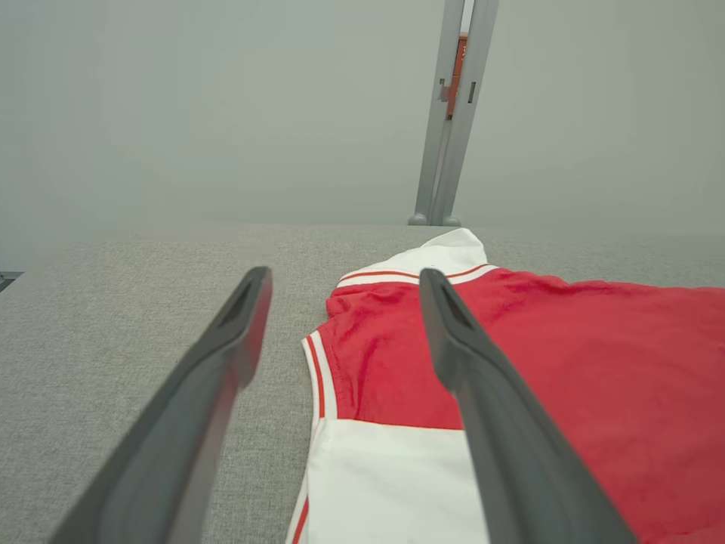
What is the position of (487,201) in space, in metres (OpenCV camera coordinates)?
(0.256, -0.147, 0.775)

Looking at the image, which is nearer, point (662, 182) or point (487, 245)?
point (487, 245)

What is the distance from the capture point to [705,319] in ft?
1.12

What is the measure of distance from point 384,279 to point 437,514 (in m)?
0.18

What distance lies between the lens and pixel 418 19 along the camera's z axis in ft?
1.93

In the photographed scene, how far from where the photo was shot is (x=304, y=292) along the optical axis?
13.10 inches

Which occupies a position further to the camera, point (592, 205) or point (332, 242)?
point (592, 205)

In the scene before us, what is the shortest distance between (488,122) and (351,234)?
0.42 meters

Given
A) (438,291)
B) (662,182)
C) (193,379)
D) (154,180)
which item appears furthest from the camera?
(662,182)

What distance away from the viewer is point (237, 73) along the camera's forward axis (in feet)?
2.01

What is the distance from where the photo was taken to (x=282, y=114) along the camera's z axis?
0.66 meters

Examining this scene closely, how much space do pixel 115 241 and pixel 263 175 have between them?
36.1 cm

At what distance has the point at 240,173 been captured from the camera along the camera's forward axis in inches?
28.06

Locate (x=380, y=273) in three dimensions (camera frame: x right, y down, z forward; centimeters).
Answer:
(1.6, 0.0, 33.1)

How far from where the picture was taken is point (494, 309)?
1.055 feet

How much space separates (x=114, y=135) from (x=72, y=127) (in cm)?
7.9

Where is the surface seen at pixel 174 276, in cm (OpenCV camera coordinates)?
(-18.4, 0.4, 34.8)

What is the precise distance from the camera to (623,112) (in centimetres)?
68.5

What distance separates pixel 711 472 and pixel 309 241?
0.36 metres

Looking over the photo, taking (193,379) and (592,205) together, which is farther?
(592,205)

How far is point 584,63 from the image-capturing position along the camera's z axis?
24.93 inches

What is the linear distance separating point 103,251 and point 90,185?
43.6cm

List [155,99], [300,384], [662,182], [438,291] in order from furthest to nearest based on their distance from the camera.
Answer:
[662,182]
[155,99]
[300,384]
[438,291]
